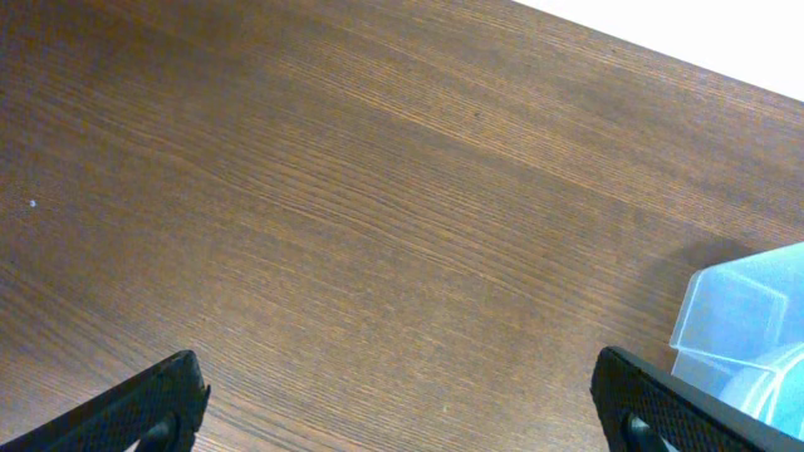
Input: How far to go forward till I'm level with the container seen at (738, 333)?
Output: 16.9 cm
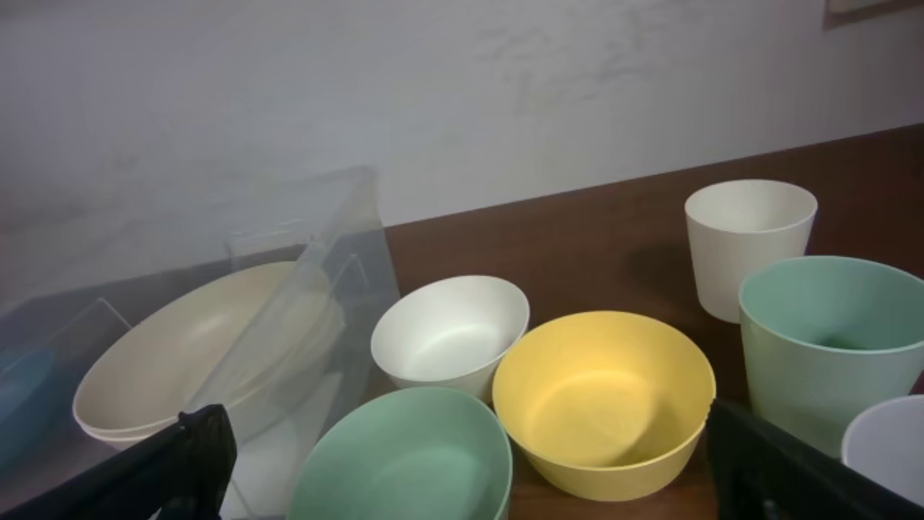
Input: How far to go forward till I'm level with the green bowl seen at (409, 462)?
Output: 14.4 cm
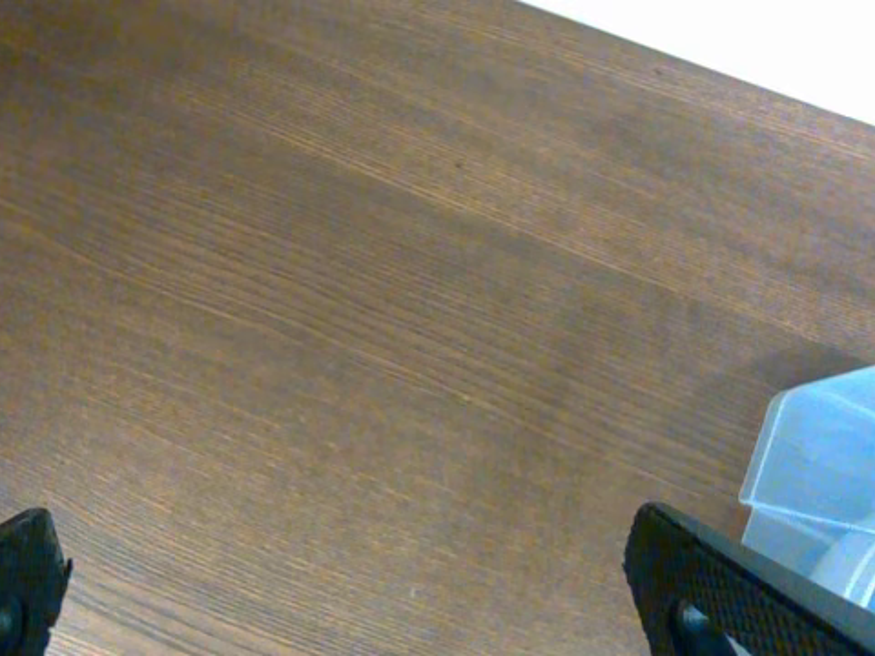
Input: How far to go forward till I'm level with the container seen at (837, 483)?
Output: 16.9 cm
